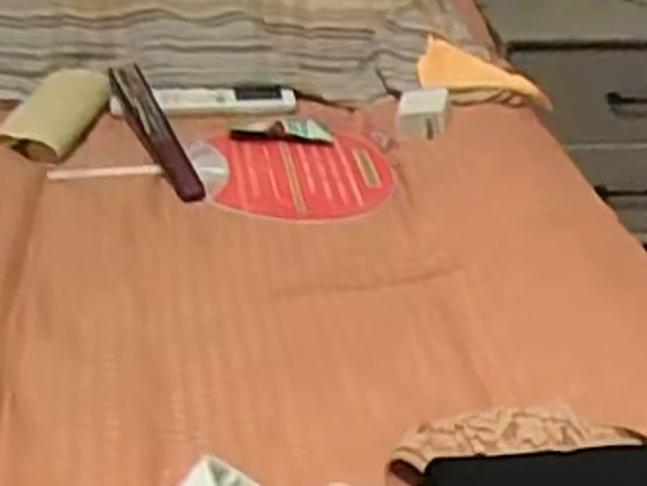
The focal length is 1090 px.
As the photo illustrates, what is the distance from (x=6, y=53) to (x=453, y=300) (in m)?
0.684

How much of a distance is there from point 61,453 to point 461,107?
70.4 centimetres

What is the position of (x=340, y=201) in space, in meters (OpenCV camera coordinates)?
(0.018, -0.041, 1.091)

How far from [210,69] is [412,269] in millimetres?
479

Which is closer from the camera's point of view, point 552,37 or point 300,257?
point 300,257

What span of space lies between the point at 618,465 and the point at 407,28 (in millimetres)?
882

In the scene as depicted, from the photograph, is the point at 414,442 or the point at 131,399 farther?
the point at 131,399

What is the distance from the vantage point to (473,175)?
112.8cm

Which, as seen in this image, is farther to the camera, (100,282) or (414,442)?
(100,282)

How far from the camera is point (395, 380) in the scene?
2.676 ft

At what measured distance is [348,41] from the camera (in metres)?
1.340

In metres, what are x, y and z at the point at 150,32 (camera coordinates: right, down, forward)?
(-0.200, -0.243, 1.307)

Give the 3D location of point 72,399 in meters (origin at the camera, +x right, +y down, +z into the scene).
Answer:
(-0.165, 0.103, 0.722)

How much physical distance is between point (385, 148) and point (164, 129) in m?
0.237

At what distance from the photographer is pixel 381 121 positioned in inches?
49.86

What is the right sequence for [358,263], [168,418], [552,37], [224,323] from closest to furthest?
[168,418] → [224,323] → [358,263] → [552,37]

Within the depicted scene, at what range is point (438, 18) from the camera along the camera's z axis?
1.408 m

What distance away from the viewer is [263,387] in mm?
774

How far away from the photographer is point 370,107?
4.283ft

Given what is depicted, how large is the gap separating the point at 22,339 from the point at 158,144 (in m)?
0.387

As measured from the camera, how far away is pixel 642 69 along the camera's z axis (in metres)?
1.754

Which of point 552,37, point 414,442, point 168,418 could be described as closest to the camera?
point 414,442

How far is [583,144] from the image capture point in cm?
178.3
